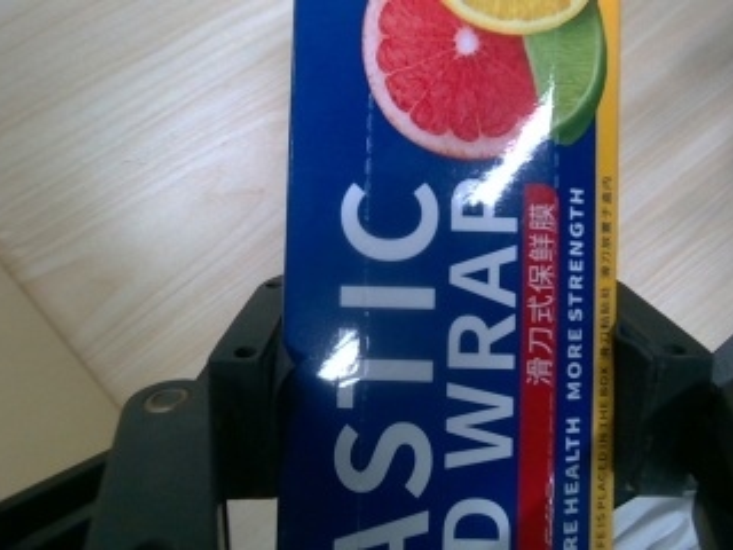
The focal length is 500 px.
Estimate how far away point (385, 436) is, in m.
0.076
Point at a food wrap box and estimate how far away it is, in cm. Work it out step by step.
Pixel: (450, 310)
Endpoints: (286, 272), (614, 277)
Size in the image = √((614 - 286)² + (277 - 272)²) = 328 px
Real size ≈ 5.2 cm
Distance from the camera = focal length · real size / size in the image = 500 · 5.2 / 328 = 7.9 cm
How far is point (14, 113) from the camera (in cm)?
21.8
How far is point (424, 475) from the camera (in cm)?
7.6
